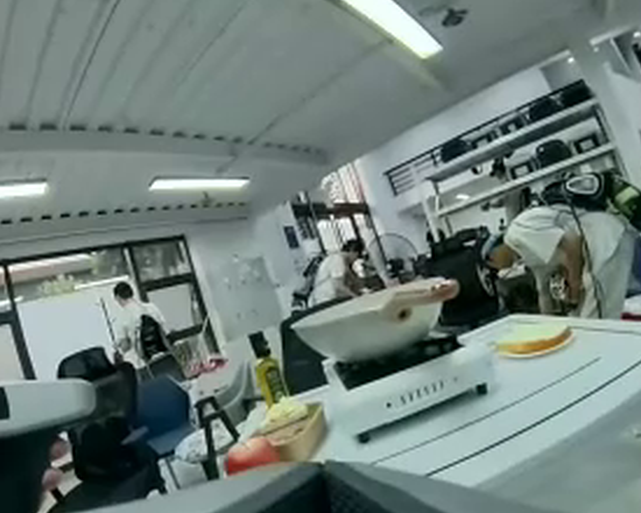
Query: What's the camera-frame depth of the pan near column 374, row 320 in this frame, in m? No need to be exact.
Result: 0.51
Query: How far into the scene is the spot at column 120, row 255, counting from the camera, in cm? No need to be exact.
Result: 448
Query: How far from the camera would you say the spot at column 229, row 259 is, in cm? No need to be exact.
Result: 503
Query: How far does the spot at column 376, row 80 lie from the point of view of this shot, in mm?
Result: 3329
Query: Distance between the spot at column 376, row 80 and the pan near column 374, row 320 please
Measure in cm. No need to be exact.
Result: 341
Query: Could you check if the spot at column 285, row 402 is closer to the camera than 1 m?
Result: Yes.
